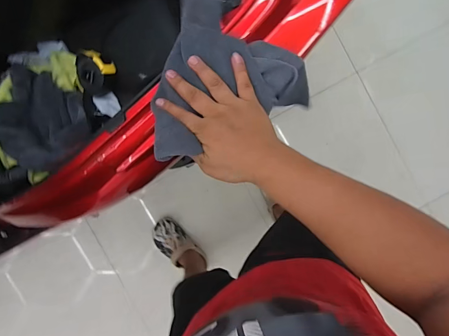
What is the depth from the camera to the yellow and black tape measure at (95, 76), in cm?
63.6
